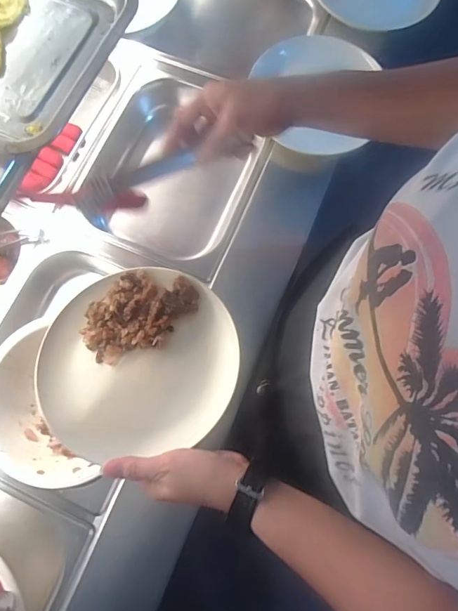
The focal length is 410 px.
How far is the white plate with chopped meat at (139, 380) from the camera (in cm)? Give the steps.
Edges: (35, 366), (239, 366)
True size: about 23.2 cm
Size in pixels = 239 - 35 = 204 px
Distance from the camera = focal length * true size / size in pixels = 410 * 23.2 / 204 = 46.6 cm
